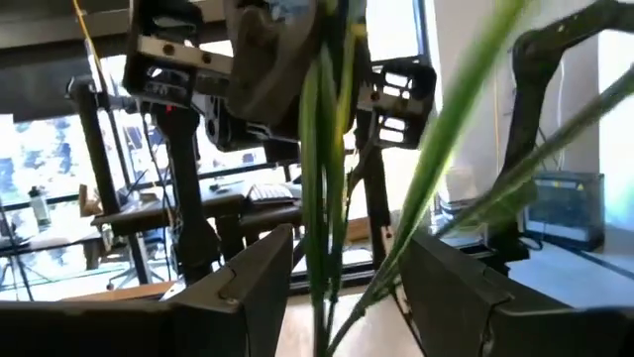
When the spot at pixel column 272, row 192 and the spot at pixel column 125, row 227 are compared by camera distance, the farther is the spot at pixel column 272, row 192.
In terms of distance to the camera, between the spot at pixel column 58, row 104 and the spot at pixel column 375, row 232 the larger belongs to the spot at pixel column 58, row 104.
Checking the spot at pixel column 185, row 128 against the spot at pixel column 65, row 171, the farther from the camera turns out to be the spot at pixel column 65, row 171.
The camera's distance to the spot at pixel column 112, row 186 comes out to 99.0 centimeters.
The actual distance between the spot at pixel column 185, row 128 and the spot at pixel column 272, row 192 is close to 68.6 centimeters.
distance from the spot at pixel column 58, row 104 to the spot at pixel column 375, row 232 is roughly 295.6 centimeters
